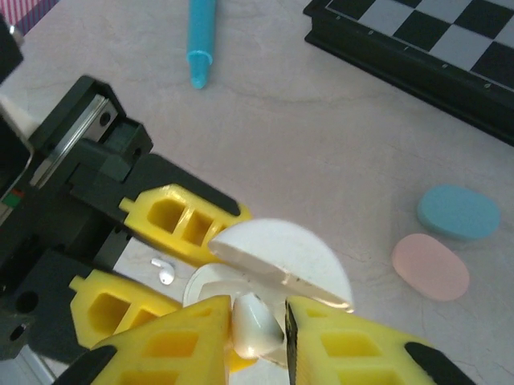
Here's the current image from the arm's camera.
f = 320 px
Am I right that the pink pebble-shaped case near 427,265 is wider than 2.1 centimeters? Yes.
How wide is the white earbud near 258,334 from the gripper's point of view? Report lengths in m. 0.012 meters.
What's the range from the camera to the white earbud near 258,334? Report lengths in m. 0.079 meters.
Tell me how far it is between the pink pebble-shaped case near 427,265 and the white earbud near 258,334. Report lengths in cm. 22.7 centimeters.
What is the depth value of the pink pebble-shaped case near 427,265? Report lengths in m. 0.255 meters.
